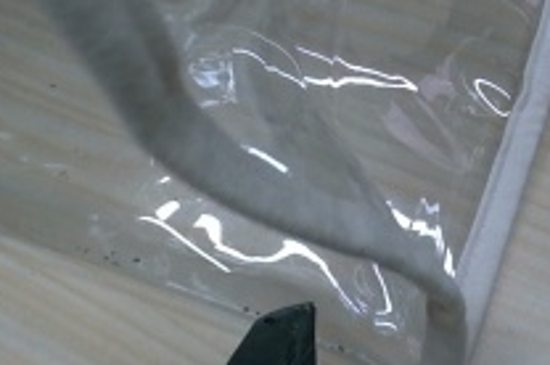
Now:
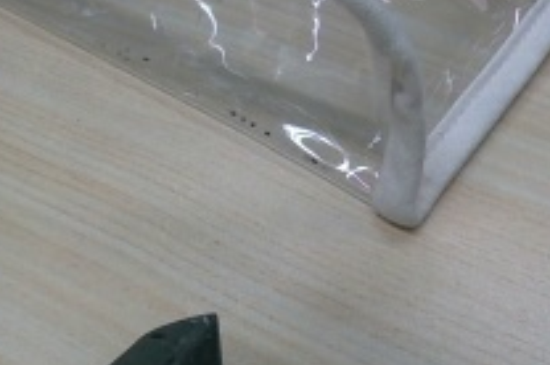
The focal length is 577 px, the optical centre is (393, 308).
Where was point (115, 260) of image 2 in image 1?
out of view
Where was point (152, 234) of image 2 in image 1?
out of view
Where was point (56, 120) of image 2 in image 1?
out of view
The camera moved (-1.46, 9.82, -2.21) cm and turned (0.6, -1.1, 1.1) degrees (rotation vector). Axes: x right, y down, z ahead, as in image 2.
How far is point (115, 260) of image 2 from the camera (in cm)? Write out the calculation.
Same point in image 1: out of view, so can't triangulate
Depth ≈ 12.3 cm
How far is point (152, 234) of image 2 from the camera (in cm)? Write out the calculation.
Same point in image 1: out of view, so can't triangulate
Depth ≈ 12.6 cm
